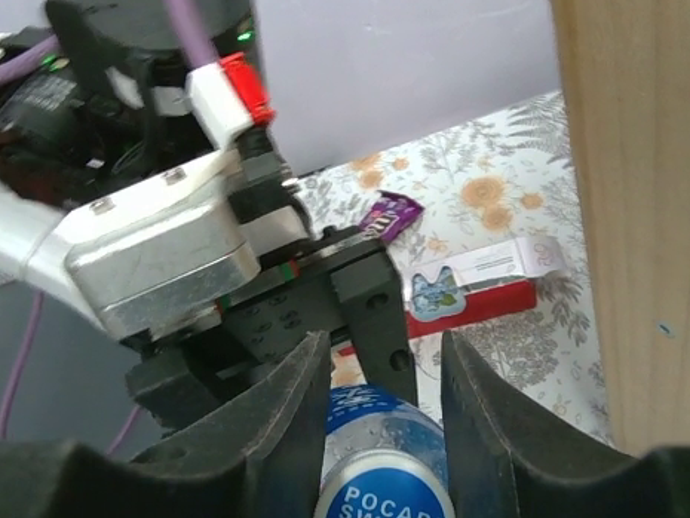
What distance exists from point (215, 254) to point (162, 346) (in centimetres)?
6.9

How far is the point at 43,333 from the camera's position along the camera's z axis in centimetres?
76.3

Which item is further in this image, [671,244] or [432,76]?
[432,76]

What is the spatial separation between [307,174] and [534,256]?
1.260 ft

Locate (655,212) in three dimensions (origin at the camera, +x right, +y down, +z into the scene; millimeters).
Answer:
(102, -15, 183)

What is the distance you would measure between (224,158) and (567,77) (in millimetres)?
103

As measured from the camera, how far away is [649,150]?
165mm

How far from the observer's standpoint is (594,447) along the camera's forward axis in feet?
0.245

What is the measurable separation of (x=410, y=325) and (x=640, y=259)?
1.046 feet

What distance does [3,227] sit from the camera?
0.438 metres

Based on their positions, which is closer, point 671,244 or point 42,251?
point 671,244

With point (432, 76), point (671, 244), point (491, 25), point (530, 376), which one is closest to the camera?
point (671, 244)

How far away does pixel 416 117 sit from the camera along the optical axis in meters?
0.734

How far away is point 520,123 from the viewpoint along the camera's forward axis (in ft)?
2.104

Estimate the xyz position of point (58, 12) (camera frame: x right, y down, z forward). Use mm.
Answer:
(-97, -84, 206)

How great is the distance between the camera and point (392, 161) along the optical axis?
0.689 m

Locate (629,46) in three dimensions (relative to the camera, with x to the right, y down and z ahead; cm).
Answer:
(7.3, -5.4, 14.4)

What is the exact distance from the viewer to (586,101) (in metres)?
0.171

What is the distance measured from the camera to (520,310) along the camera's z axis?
501 mm

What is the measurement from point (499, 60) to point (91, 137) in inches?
21.11

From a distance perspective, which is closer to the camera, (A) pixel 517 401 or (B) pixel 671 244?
(A) pixel 517 401

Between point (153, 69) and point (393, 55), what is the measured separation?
0.518 meters

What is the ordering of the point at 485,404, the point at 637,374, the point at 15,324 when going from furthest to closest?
the point at 15,324 > the point at 637,374 > the point at 485,404
